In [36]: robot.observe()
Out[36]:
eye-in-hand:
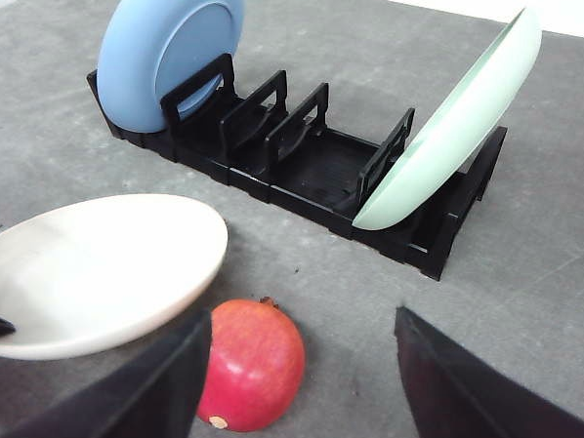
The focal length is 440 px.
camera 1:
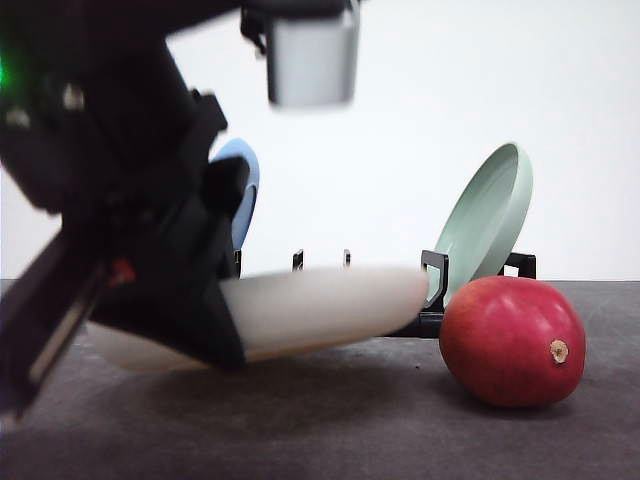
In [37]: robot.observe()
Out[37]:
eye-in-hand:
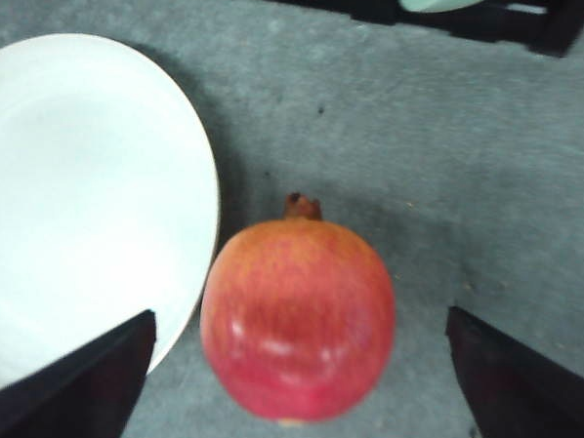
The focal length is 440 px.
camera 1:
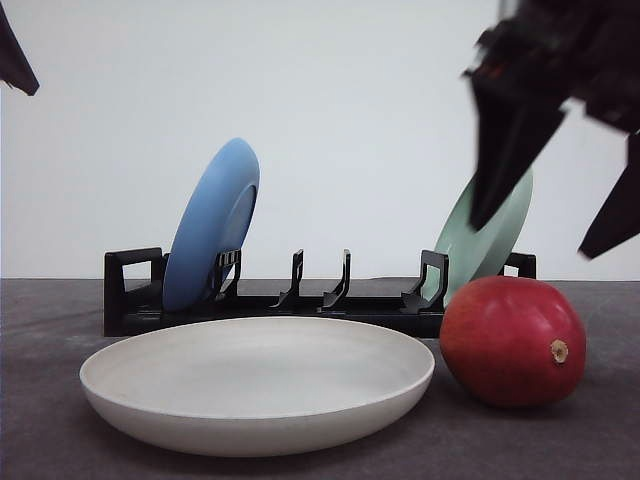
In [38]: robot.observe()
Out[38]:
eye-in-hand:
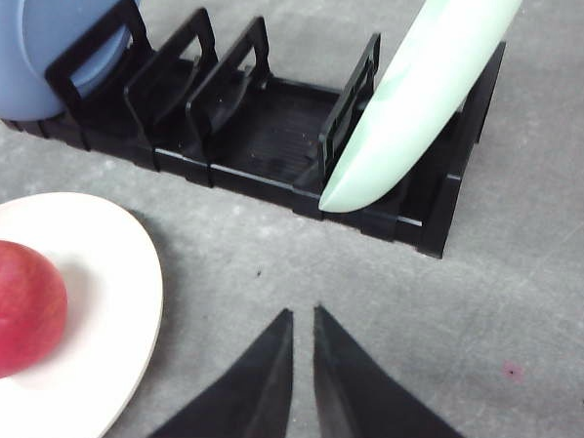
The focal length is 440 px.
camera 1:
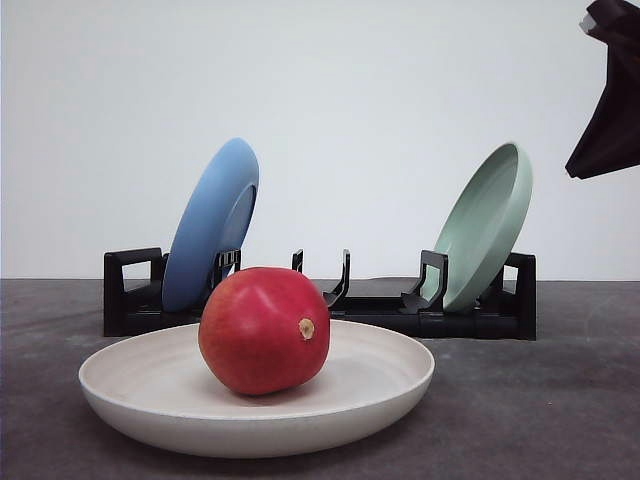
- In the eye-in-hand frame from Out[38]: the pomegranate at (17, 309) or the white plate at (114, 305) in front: The pomegranate.
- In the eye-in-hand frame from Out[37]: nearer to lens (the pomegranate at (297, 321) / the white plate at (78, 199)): The pomegranate.
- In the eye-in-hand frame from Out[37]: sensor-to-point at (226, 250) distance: 16.9 cm.
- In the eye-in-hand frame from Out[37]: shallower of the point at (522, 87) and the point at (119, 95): The point at (522, 87).
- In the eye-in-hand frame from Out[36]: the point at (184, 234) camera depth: 38.8 cm.
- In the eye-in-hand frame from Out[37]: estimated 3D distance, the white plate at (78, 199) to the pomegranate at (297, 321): 16.7 cm.
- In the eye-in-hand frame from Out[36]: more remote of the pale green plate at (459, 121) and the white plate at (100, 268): The white plate.
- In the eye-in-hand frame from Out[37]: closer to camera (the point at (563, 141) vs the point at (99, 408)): The point at (99, 408).
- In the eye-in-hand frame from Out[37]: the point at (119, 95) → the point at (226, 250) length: 13.6 cm.
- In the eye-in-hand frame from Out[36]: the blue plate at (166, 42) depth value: 38.3 cm.
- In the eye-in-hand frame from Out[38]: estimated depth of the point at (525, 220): 28.6 cm.
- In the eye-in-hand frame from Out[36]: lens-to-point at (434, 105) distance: 51.9 cm.
